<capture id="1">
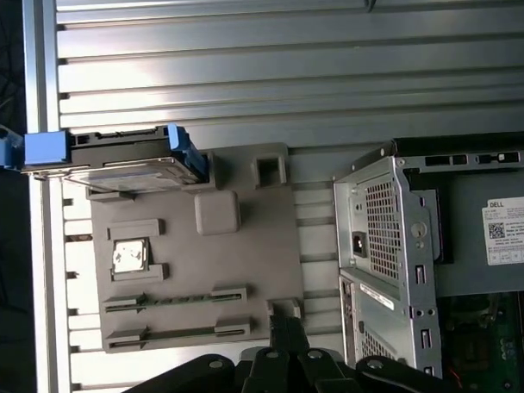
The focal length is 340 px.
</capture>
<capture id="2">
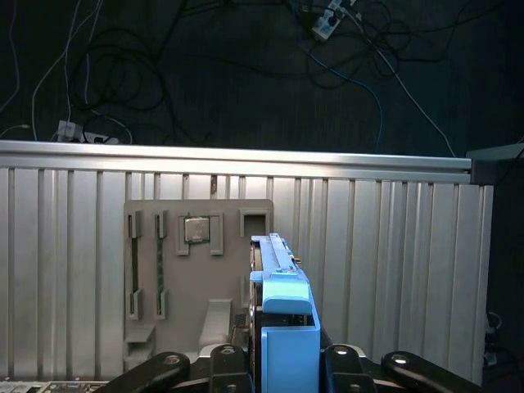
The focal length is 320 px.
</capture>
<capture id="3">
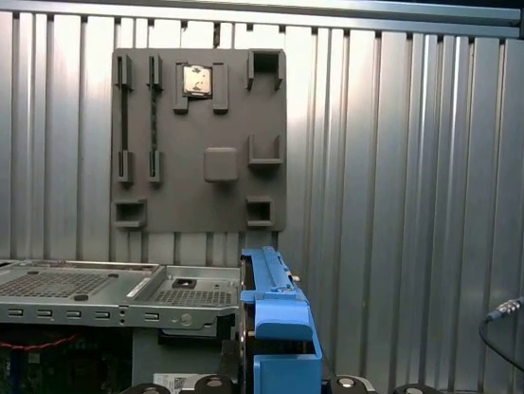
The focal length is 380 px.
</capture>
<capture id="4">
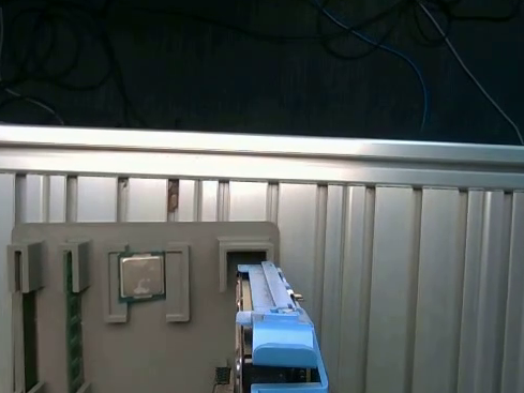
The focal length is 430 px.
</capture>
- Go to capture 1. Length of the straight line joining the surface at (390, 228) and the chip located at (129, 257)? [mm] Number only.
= 256
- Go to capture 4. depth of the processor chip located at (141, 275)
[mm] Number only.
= 316
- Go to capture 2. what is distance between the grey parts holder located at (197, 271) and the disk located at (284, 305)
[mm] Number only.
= 358
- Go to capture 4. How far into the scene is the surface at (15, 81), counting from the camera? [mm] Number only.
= 1134
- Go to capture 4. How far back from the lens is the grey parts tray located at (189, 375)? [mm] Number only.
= 326
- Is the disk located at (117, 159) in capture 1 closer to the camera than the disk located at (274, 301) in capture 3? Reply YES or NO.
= NO
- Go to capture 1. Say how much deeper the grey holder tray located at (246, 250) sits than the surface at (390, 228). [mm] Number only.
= 106
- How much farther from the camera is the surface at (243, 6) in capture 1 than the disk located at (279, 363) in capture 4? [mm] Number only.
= 277
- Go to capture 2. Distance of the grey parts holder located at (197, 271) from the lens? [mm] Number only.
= 452
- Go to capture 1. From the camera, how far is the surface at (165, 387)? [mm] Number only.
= 92
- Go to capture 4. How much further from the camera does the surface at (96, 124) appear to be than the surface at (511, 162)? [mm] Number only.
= 790
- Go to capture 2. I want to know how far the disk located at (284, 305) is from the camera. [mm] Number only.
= 114
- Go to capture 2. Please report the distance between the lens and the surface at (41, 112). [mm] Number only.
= 1245
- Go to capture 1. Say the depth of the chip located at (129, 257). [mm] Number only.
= 352
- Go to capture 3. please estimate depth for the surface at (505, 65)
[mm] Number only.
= 481
